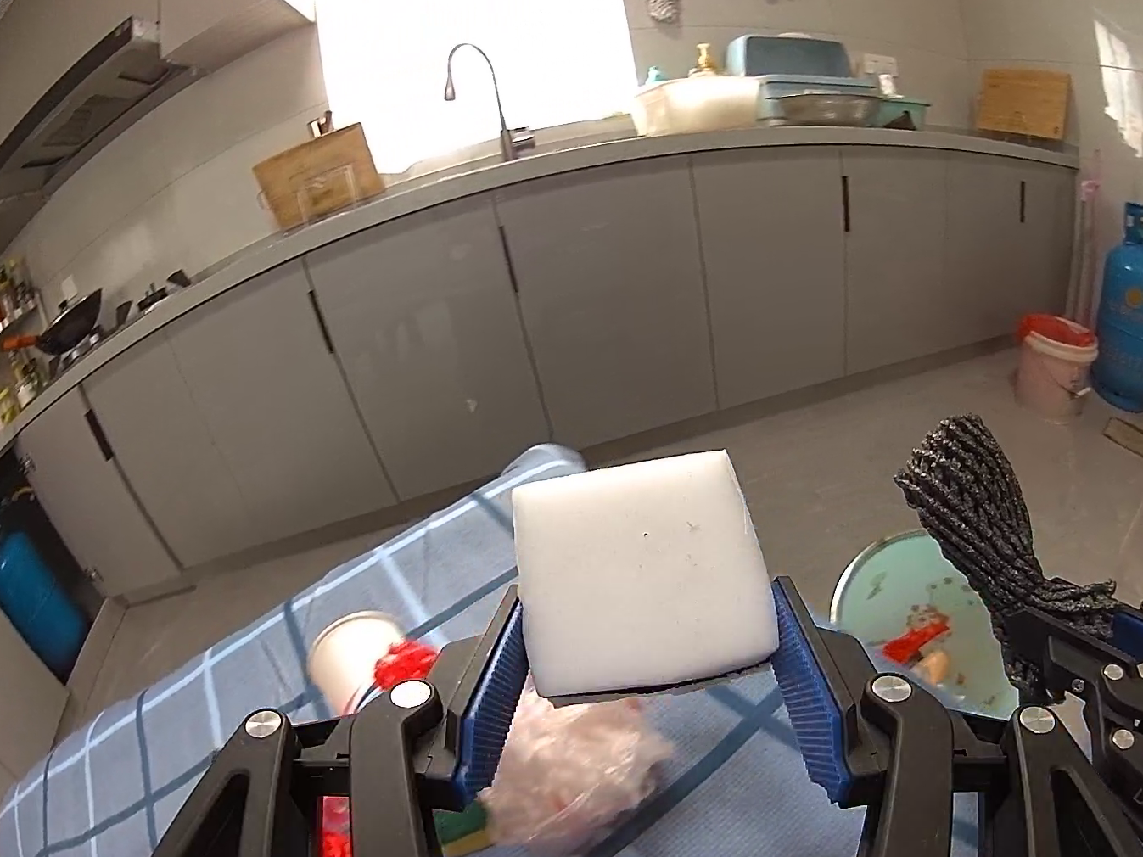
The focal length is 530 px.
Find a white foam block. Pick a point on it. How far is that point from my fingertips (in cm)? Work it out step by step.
Where the fingertips would meet: pixel (643, 597), depth ≈ 13.1 cm
White foam block: pixel (642, 566), depth ≈ 11.4 cm
Forward = object depth - fingertip depth = 11.4 - 13.1 = -1.7 cm
Right of the fingertips ≈ 0.0 cm
Down from the fingertips ≈ -1.2 cm
Total distance = √(forward² + right² + down²) = √((-1.7)² + 0.0² + (-1.2)²) = 2.1 cm
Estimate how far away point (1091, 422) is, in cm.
117.3
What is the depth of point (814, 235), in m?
1.170
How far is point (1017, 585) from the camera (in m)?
0.148
